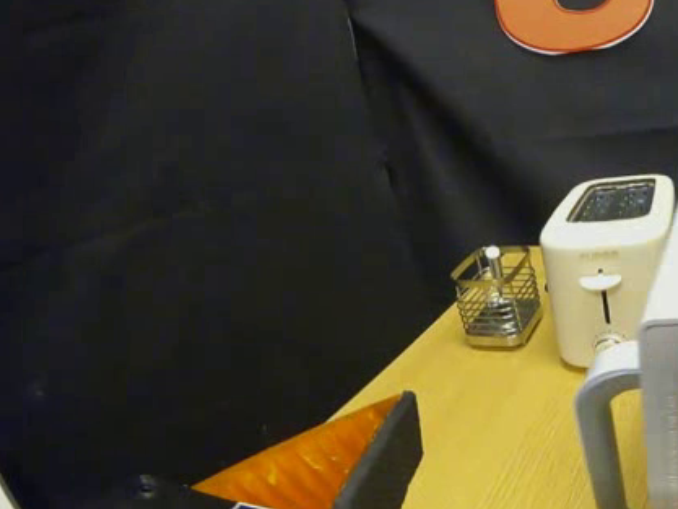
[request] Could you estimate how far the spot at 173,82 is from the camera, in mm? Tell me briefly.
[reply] The range from the camera to the spot at 173,82 is 724 mm.
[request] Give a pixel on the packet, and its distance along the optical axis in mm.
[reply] The camera can't see the packet from here.
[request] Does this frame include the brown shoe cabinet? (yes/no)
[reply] No.
